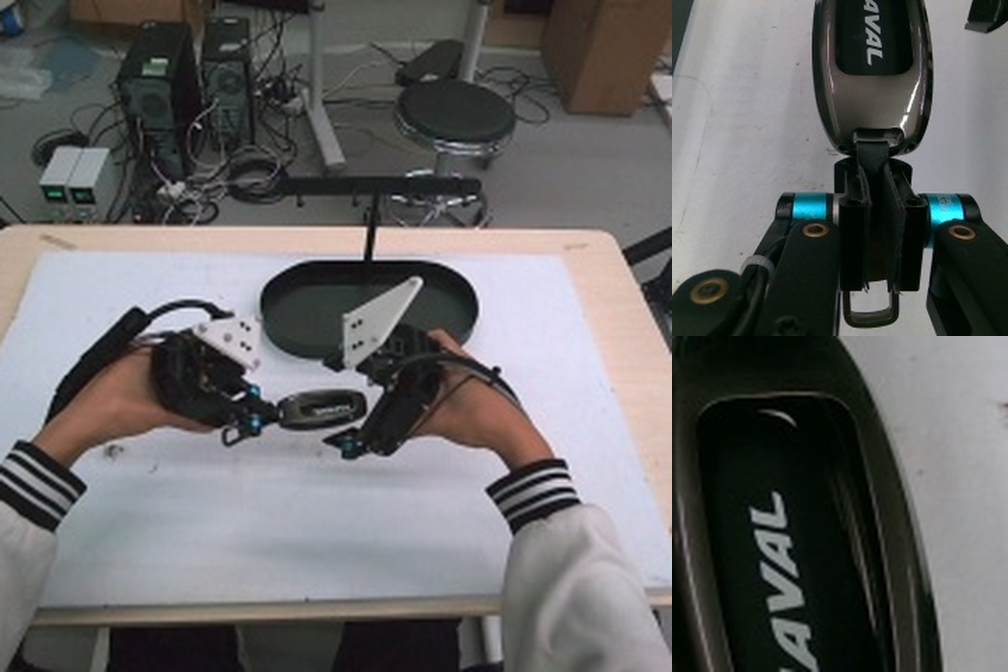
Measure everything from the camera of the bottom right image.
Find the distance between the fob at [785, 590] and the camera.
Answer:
About 96mm
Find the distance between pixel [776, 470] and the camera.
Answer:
About 102mm
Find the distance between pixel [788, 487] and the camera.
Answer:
About 102mm
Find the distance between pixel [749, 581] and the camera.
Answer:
About 95mm
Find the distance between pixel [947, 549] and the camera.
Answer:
About 246mm
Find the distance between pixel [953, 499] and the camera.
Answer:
About 256mm
